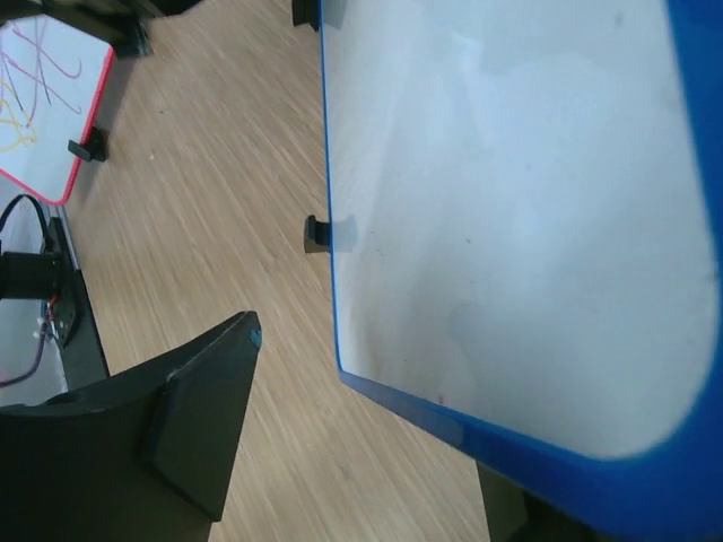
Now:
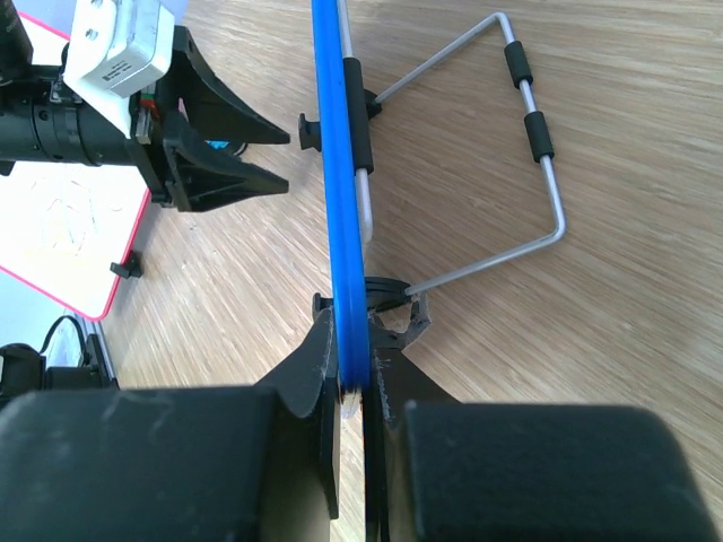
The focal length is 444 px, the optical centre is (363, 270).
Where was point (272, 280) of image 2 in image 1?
[252, 193]
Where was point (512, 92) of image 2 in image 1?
out of view
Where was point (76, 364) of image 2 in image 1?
[38, 249]
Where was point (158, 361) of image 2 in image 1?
[123, 261]
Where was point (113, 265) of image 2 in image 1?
[71, 144]
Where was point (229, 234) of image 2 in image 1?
[205, 126]
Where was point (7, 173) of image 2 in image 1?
out of view
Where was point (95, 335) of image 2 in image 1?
[58, 220]
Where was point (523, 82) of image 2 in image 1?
out of view
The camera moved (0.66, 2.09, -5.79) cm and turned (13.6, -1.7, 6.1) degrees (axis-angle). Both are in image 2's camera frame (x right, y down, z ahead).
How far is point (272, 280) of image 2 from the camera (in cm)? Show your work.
In image 1: (252, 193)
Lens distortion: small
Without the rotation = (252, 193) rotated by (-13.6, 1.7, -6.1) degrees = (265, 310)
Shift in y = 310 − 280 = 30 px
Pixels from centre = 310 − 270 = 40 px
Depth = (focal length × move down − pixels from centre × move ahead) ÷ shift = (444 × 2.09 − 40 × (-5.79)) ÷ 30 = (927.96 − (-231.6)) ÷ 30 = 1159.56 ÷ 30 = 38.7 cm
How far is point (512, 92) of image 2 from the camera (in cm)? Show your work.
In image 1: out of view, so can't triangulate
Depth ≈ 25.4 cm
